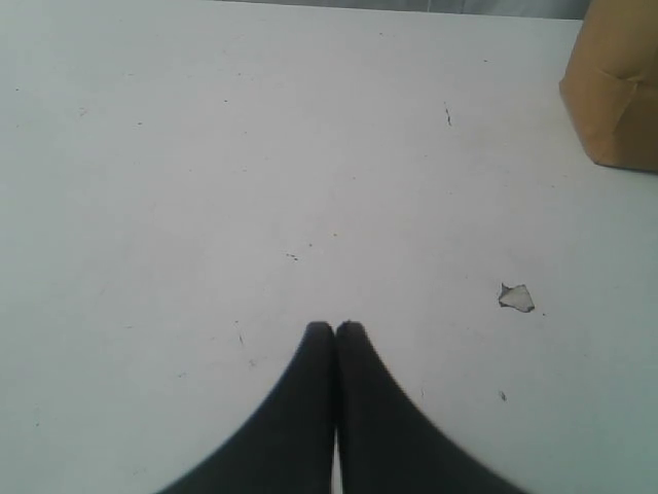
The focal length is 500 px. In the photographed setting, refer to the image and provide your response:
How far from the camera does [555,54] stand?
0.563m

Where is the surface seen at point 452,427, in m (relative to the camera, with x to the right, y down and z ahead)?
(0.059, 0.095, 0.239)

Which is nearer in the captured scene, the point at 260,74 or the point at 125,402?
the point at 125,402

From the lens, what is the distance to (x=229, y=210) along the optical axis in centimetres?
35.1

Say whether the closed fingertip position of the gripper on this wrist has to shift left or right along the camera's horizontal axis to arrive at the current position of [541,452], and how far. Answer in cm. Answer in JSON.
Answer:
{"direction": "right", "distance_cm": 9.5}

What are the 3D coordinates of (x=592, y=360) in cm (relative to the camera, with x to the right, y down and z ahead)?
(14.1, 7.3, 27.2)

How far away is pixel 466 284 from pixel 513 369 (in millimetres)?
60

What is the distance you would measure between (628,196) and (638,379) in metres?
0.166

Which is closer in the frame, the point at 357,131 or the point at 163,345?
the point at 163,345

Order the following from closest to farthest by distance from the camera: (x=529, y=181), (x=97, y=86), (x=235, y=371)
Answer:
1. (x=235, y=371)
2. (x=529, y=181)
3. (x=97, y=86)

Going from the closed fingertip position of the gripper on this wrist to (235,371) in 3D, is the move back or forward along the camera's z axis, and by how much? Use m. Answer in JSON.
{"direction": "forward", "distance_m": 0.138}

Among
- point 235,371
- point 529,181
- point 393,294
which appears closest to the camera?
point 235,371

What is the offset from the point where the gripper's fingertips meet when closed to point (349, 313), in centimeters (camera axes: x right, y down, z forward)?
(1.1, 1.9, 16.8)

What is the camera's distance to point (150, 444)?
0.748ft

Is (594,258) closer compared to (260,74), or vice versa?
(594,258)

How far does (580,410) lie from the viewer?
0.249 meters

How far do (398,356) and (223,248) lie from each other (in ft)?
0.427

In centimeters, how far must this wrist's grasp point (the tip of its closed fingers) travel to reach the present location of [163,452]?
14.6

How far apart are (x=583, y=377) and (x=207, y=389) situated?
19.2 centimetres

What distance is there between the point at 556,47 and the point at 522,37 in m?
0.041

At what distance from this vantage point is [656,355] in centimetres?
27.6

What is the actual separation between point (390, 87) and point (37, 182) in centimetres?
31.3

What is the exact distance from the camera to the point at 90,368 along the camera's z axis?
0.256 metres

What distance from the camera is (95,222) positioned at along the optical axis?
1.108ft

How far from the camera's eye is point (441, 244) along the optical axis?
0.334m

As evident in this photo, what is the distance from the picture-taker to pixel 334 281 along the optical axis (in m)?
0.306

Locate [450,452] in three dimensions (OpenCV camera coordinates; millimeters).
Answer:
(17, 31, 69)
